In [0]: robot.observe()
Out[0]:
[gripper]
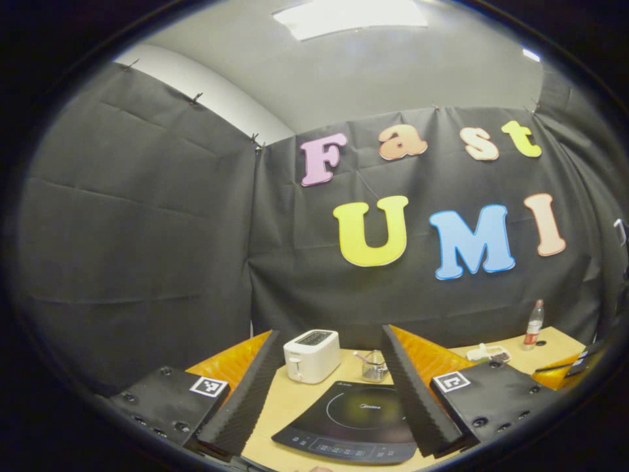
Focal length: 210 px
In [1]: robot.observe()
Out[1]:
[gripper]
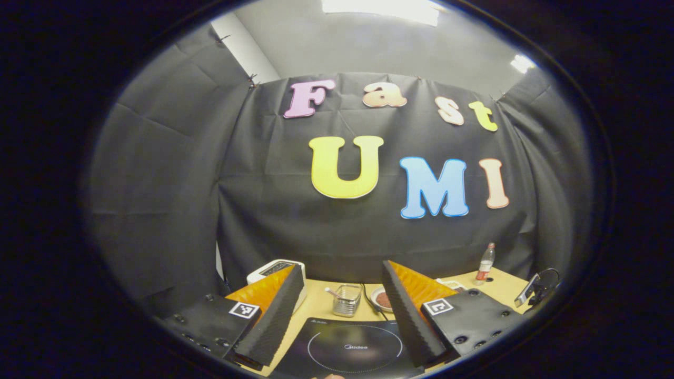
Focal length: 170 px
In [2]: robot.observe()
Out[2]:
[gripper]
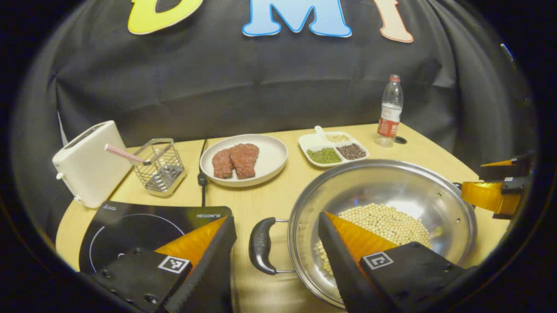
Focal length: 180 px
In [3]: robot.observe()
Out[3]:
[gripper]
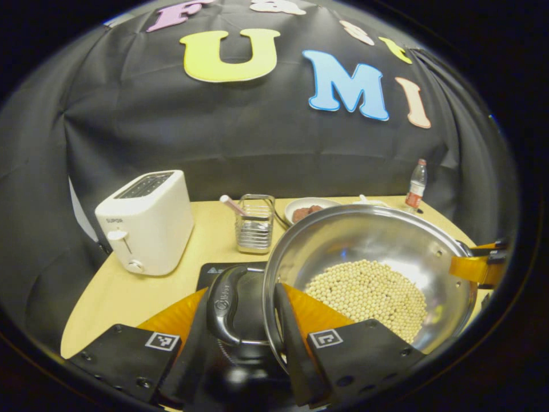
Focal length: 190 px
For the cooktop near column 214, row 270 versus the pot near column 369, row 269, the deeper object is the cooktop.
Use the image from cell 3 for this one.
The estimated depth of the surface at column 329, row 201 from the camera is 588 mm.
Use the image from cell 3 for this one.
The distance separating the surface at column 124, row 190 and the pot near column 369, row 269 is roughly 452 mm.
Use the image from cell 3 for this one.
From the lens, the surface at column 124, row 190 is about 267 mm away.
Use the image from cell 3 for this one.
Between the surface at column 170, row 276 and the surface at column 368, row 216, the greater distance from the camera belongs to the surface at column 170, row 276.
